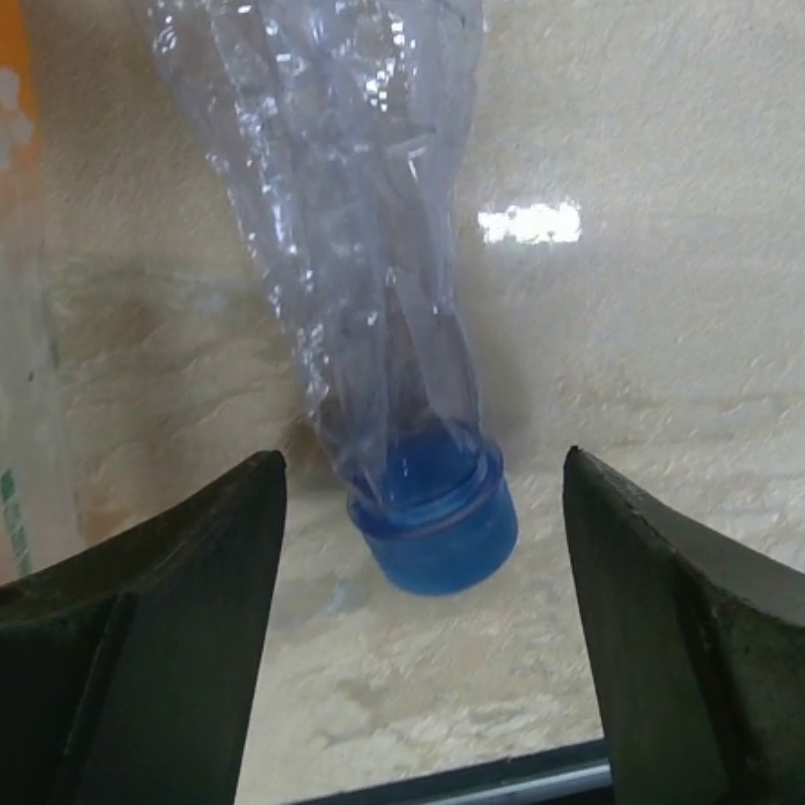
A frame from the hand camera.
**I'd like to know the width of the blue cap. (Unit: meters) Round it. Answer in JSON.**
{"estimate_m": 0.03}

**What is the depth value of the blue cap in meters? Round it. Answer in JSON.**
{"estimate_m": 0.14}

